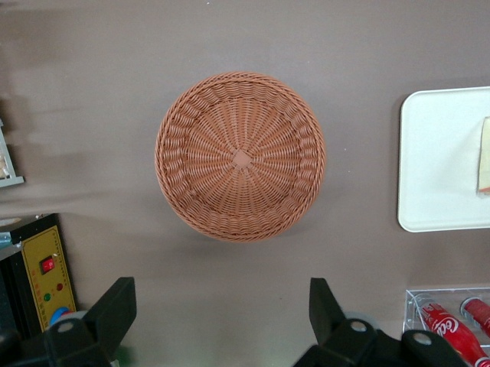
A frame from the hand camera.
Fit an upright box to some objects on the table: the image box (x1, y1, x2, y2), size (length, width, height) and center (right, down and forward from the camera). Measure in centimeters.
round wicker basket: [155, 72, 326, 242], [28.1, 28.0, 5.5], [-0.8, -4.3, 53.6] cm

